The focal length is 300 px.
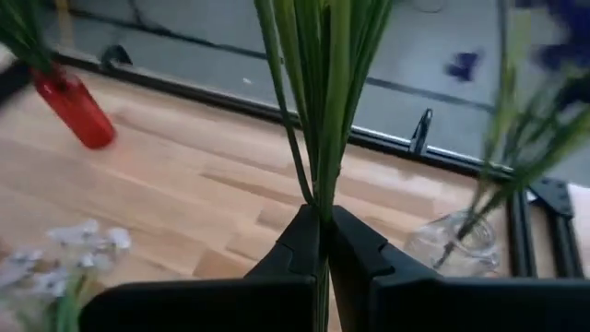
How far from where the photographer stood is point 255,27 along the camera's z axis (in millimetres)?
2276

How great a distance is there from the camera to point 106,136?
1.575ft

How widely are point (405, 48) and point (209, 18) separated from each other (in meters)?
1.51

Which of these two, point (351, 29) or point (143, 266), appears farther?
point (143, 266)

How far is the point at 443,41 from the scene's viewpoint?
218.7 centimetres

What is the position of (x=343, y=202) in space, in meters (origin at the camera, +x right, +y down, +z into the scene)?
(0.061, 0.051, 0.430)

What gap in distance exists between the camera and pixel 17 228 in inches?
15.75

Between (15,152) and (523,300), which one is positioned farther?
(15,152)

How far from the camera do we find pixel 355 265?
0.07 meters

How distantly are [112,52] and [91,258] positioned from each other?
41.2cm

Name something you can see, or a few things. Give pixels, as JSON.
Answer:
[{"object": "glass vase", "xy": [457, 244]}]

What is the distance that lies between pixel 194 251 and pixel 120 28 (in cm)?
252.6

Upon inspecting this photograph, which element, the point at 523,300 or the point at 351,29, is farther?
the point at 351,29

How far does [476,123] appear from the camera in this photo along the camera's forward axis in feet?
5.61

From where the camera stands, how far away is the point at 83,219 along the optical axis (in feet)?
1.34

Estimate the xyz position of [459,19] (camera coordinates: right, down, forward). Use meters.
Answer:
(1.262, -1.167, 2.352)

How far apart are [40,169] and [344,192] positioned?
46.9 centimetres

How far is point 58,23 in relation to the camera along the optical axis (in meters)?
2.29
